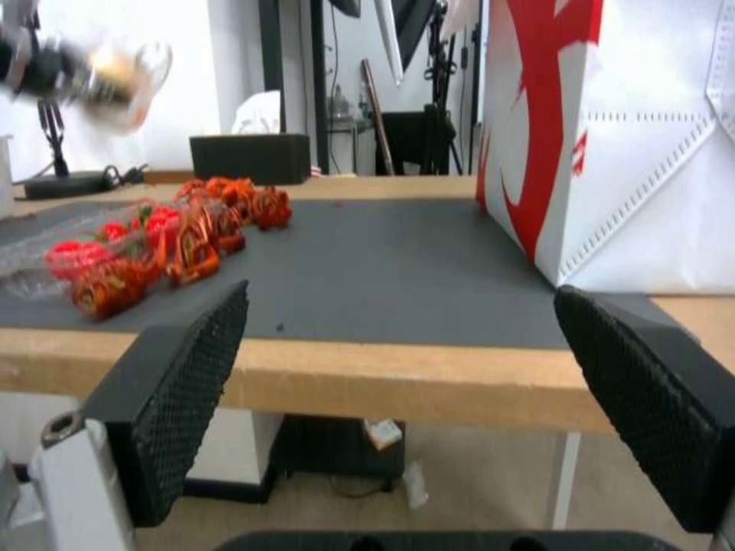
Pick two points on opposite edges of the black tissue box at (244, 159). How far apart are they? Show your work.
True size ~ 23.9 cm
Edge pixels: (192, 159), (309, 159)
Apparent size = 309 - 192 = 117 px
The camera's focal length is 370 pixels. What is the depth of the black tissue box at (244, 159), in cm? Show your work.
Distance from the camera = focal length * true size / apparent size = 370 * 23.9 / 117 = 75.6 cm
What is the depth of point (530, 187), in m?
0.320
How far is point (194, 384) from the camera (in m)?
0.087
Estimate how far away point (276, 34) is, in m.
0.934
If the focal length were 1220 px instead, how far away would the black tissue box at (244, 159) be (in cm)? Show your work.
Distance from the camera = focal length * true size / apparent size = 1220 * 23.9 / 117 = 249.2 cm
